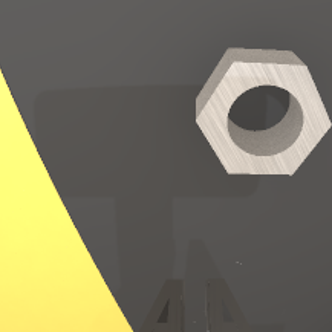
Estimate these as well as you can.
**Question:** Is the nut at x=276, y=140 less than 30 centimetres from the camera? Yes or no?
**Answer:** Yes

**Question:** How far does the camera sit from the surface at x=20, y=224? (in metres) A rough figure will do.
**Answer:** Somewhere near 1.02 metres.

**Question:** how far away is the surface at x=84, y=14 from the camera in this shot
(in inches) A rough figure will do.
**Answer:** The depth is 5 inches.

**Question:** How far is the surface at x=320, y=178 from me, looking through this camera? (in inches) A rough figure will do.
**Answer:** Roughly 6 inches from the viewpoint.

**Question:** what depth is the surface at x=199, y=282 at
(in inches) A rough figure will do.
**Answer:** I'd say 7 inches.

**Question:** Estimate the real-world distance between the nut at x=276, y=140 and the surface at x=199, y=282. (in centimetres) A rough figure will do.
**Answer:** 9 centimetres

